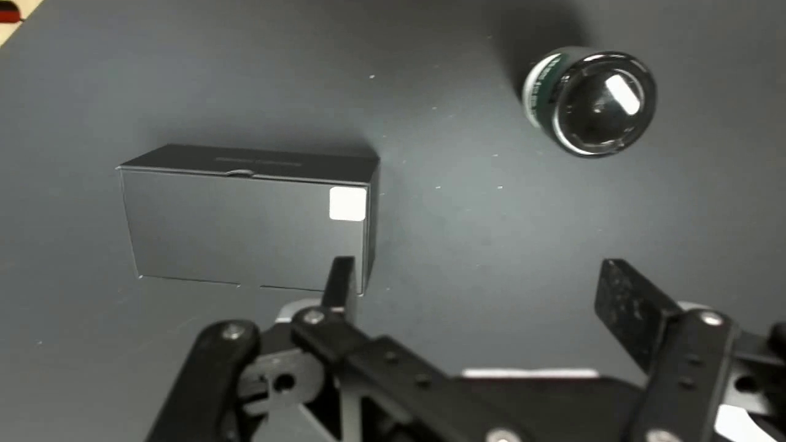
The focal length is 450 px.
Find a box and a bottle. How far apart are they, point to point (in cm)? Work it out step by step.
Box: at (243, 228), depth: about 36.6 cm
Bottle: at (605, 104), depth: about 25.4 cm
Gap across the image: about 25.2 cm
Depth gap = 36.6 - 25.4 = 11.2 cm
Distance = sqrt(gap across the image^2 + depth gap^2) = sqrt(25.2^2 + 11.2^2) = 27.6 cm
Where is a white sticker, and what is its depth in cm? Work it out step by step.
Location: (348, 203)
Edge pixels: (329, 204), (366, 204)
Size in pixels = 366 - 329 = 37 px
True size: about 2.9 cm
Depth = focal length * true size / size in pixels = 450 * 2.9 / 37 = 35.3 cm
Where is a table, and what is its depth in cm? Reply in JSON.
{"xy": [479, 245], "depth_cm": 44.0}
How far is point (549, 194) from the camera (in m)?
0.414
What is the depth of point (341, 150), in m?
0.413
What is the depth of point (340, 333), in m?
0.107
